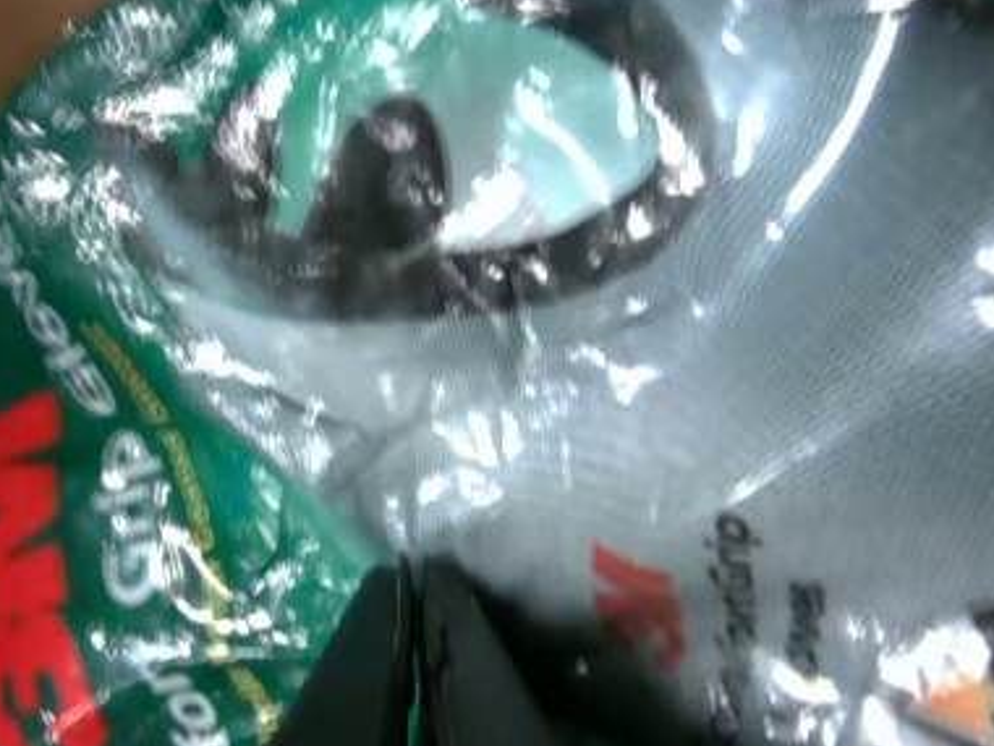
distance, fingertips to the pale green crinkled plastic packet at (605,221) = 5 cm
